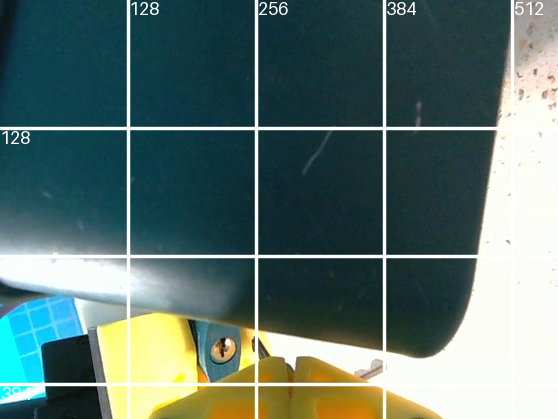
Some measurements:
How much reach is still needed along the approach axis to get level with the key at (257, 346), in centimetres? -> Measured along the approach axis, the fingertips are short of the key at (257, 346) by 3.6 centimeters.
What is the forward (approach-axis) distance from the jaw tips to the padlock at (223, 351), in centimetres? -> The forward offset of the padlock at (223, 351) from the gripper's fingertips along the tool axis is 1.8 centimeters.
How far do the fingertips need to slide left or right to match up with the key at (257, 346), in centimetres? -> The lateral move that lines the hand up with the key at (257, 346) is 1.2 centimeters left.
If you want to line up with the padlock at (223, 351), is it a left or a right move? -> To grasp the padlock at (223, 351), the jaws have to slide left.
